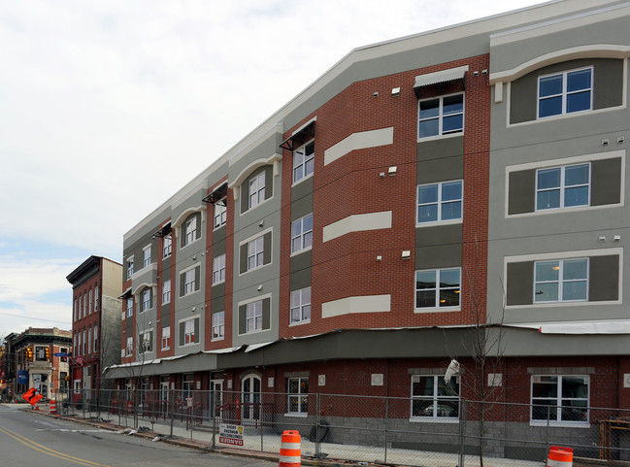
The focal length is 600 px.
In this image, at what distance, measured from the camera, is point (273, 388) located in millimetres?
26688

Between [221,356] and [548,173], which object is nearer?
[548,173]

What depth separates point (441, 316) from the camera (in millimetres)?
20422

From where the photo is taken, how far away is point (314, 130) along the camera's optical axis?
25250 mm

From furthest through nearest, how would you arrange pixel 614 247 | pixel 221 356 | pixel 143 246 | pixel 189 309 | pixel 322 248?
pixel 143 246
pixel 189 309
pixel 221 356
pixel 322 248
pixel 614 247

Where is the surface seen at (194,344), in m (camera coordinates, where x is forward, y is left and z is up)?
(35.88, 7.19, -6.61)

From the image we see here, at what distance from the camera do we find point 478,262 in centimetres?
2009

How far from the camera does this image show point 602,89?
742 inches

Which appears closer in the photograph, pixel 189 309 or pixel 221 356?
pixel 221 356

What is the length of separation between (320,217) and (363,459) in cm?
1027

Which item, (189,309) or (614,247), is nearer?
(614,247)

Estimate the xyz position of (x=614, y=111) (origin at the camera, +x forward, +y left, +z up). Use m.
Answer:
(18.55, -9.26, 3.78)

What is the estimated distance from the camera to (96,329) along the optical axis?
54.3 m

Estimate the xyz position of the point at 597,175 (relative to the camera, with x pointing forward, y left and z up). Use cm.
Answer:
(1866, -877, 181)

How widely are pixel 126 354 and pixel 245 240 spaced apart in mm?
22472

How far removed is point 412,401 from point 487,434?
2.73 meters

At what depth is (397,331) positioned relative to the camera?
20.6m

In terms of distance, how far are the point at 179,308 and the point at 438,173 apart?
75.8 ft

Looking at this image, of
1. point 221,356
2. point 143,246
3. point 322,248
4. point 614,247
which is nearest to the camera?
point 614,247

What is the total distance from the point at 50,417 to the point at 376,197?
102 ft

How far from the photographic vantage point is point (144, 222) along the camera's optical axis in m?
46.8

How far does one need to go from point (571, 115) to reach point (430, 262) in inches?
259

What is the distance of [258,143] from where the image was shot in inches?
1162
